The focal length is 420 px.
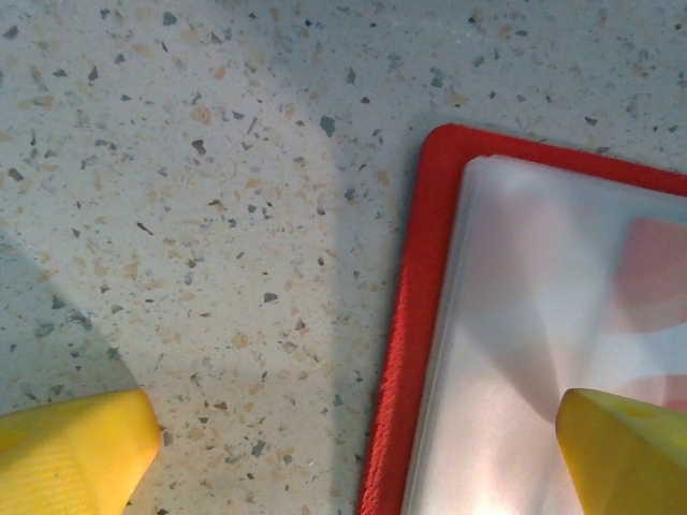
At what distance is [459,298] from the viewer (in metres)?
0.098

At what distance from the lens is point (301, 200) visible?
0.092 metres

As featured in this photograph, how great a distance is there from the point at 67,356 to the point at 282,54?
0.079 meters

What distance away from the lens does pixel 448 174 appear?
0.095 m

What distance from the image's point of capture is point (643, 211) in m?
0.099

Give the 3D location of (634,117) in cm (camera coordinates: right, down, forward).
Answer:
(7.1, -3.4, 10.1)

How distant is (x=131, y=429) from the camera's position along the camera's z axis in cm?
8.9

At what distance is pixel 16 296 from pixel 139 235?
0.028 meters

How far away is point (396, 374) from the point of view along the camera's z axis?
97 millimetres

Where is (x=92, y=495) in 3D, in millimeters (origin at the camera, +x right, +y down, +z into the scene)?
(-47, 44, 77)

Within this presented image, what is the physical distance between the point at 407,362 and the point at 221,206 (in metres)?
0.055

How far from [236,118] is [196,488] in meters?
0.083

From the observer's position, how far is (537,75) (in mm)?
97

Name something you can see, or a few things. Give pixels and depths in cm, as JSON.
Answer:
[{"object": "red wallet", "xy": [413, 322], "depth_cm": 9.7}]

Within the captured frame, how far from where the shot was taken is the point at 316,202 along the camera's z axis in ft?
0.304
